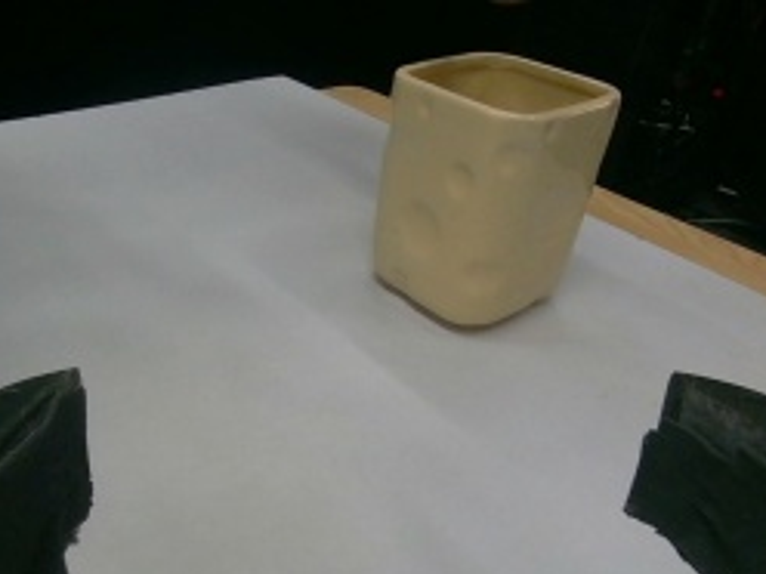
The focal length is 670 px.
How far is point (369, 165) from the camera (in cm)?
50.4
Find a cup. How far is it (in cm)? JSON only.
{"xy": [501, 121], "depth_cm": 26.9}
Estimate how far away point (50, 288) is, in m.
0.354
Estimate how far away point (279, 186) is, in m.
0.464
